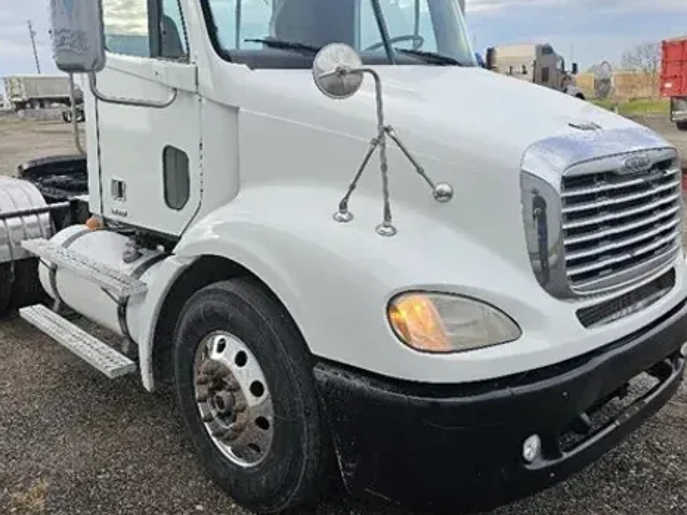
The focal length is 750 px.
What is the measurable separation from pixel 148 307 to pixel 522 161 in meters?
1.90

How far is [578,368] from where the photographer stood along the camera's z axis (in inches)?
108

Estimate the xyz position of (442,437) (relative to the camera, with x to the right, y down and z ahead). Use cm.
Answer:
(33, 60, 257)

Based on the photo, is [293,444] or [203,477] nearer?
[293,444]

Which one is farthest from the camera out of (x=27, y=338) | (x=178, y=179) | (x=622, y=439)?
(x=27, y=338)

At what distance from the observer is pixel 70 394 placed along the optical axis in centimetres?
450

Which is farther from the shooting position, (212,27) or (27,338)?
(27,338)

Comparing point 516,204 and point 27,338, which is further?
point 27,338

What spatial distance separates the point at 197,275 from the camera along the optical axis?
3.48m

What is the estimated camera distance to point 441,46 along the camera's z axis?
429cm

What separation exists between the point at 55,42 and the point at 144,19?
0.62m

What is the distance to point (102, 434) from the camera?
13.1 ft

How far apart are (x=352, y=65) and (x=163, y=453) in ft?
7.21

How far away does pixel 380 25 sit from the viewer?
3.90 meters

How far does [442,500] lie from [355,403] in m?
0.45

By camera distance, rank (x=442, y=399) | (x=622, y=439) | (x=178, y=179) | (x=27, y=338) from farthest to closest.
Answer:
(x=27, y=338) > (x=178, y=179) > (x=622, y=439) > (x=442, y=399)

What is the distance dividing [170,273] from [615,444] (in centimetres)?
203

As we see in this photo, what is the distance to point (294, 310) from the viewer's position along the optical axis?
283cm

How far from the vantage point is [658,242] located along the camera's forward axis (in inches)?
131

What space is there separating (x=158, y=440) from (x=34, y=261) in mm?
2538

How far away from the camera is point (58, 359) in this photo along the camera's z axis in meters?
5.08

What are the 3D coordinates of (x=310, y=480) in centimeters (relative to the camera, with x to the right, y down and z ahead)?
(-13, 87, 297)

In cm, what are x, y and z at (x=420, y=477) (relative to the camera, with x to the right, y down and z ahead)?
(26, 76, 266)
